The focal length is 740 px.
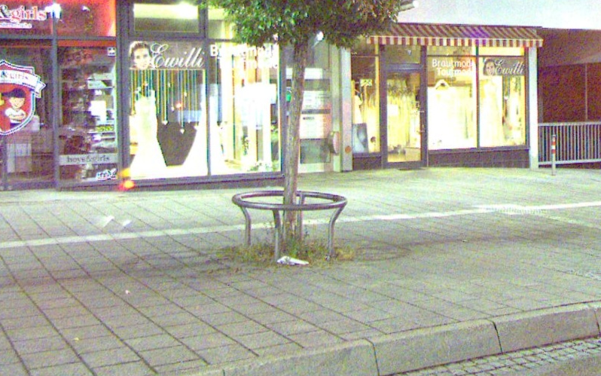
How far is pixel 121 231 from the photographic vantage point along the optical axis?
855 cm

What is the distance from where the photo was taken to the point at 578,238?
8.71m

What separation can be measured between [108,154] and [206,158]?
2.17 metres

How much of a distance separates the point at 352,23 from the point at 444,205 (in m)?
4.32

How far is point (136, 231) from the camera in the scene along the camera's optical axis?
27.9 feet

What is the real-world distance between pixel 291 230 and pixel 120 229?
2.15 meters

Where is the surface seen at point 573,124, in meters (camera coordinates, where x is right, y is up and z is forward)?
(7.72, 1.72, 20.63)

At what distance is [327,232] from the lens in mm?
8739

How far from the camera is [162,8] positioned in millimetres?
14460

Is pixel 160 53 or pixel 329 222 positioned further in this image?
pixel 160 53

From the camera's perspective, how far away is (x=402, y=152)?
19161mm

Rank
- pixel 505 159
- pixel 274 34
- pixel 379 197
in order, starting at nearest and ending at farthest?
pixel 274 34 < pixel 379 197 < pixel 505 159

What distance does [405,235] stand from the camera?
8.58 m

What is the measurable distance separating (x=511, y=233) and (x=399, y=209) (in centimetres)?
199

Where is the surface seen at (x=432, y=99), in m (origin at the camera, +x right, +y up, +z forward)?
(3.38, 2.18, 18.70)

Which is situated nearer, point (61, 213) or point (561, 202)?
point (61, 213)

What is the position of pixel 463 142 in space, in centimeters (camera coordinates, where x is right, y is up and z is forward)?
(402, 108, 1809)

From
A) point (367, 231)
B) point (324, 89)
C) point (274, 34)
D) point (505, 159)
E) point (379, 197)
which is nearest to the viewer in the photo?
point (274, 34)

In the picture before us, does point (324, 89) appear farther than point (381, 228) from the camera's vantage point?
Yes

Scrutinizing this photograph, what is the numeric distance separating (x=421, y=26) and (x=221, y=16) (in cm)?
1074

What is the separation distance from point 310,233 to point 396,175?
269 inches

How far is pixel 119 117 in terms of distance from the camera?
1182cm

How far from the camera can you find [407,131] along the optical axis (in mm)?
19144
